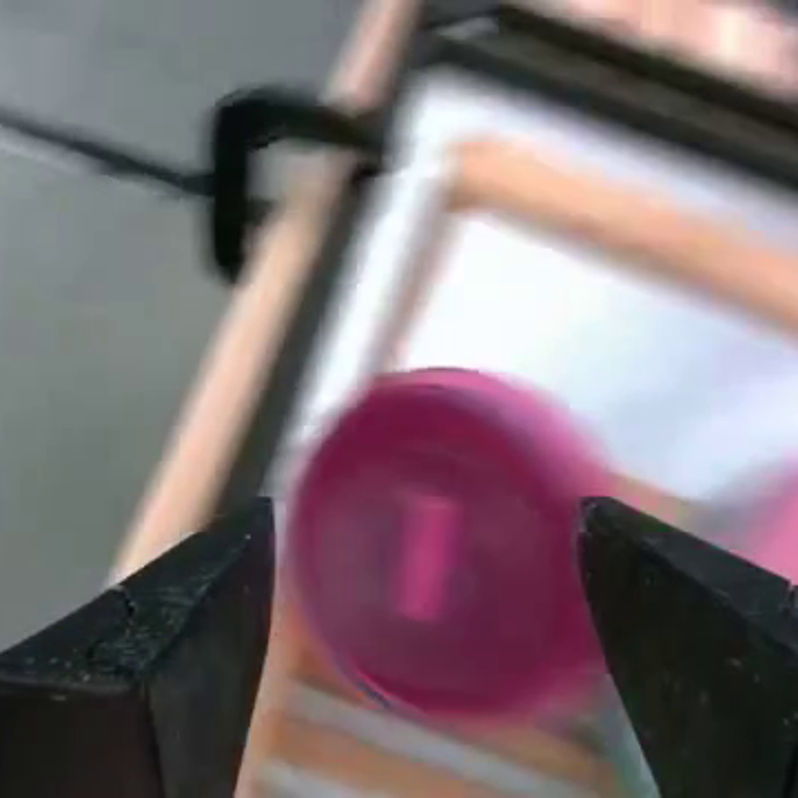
Is the magenta bowl at pixel x=424, y=544 inside 5 cm of the manipulator's finger tips? (Y/N)
Answer:
N
